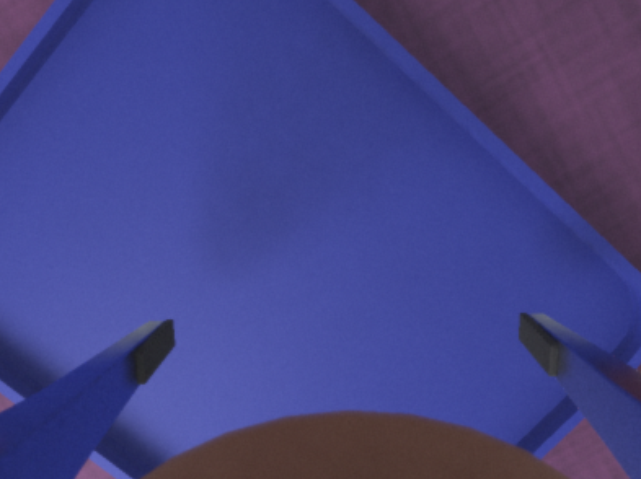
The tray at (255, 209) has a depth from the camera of 7 inches.
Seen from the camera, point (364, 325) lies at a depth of 7 inches.
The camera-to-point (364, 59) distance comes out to 6 inches.
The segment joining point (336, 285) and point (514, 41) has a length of 4 inches.
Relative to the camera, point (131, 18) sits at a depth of 6 inches.
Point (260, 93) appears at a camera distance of 6 inches.
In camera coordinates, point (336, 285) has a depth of 7 inches.
